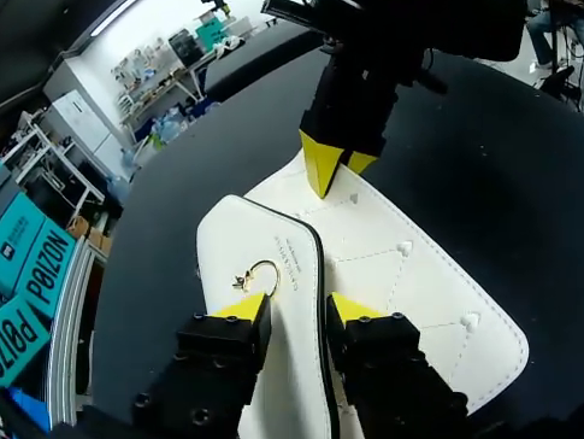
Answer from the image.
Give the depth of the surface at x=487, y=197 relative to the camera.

about 147 millimeters

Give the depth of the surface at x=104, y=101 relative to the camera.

about 3329 millimeters

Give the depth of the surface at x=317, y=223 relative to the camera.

about 158 millimeters

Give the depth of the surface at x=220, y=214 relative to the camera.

about 190 millimeters

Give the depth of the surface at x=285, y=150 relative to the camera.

about 308 millimeters

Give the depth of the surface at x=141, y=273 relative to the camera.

about 307 millimeters

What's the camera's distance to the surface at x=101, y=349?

about 254 millimeters

